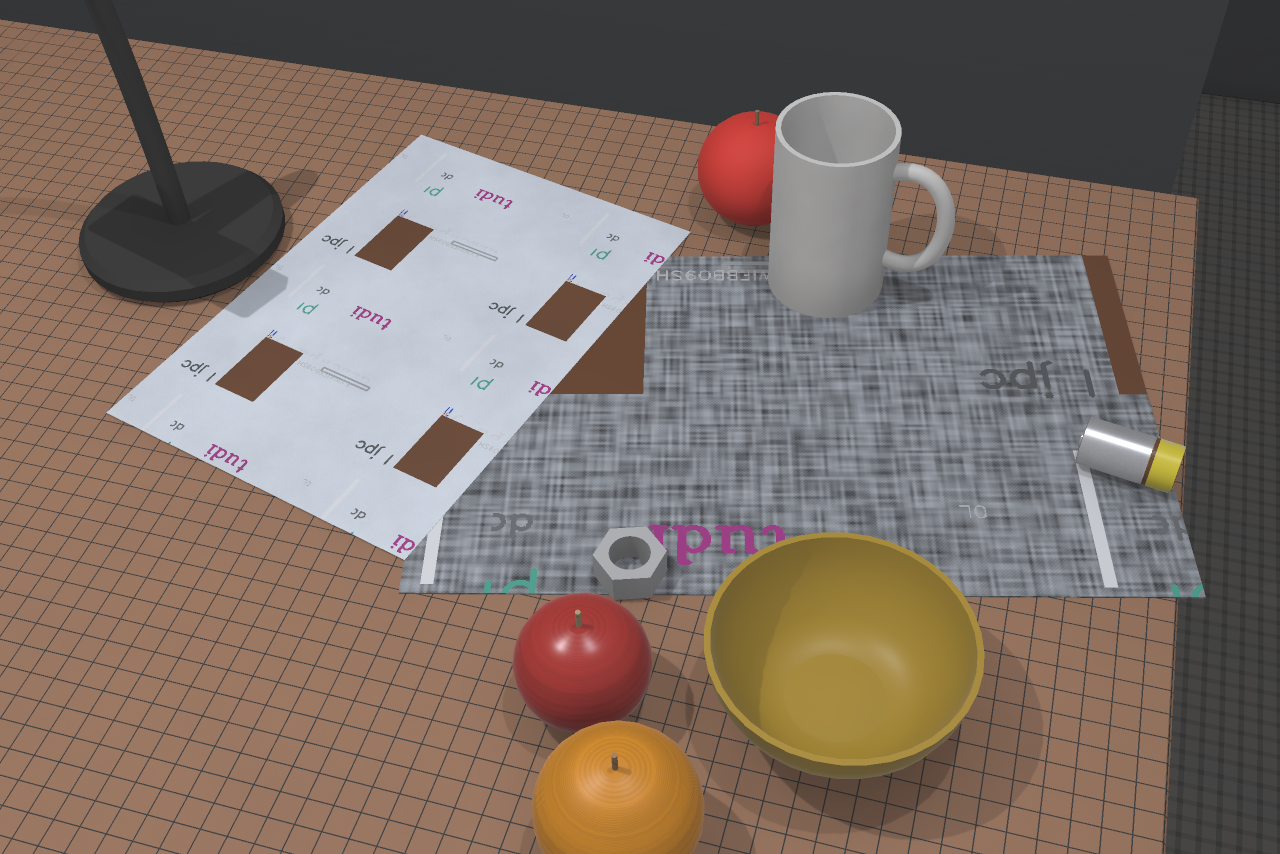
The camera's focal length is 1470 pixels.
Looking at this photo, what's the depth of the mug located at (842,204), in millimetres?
804 millimeters.
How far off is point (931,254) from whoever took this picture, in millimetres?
840 millimeters.
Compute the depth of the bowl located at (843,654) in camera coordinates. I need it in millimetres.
704 millimeters.
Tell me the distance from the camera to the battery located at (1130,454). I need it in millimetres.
759 millimeters.
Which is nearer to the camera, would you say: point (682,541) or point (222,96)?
Point (682,541).
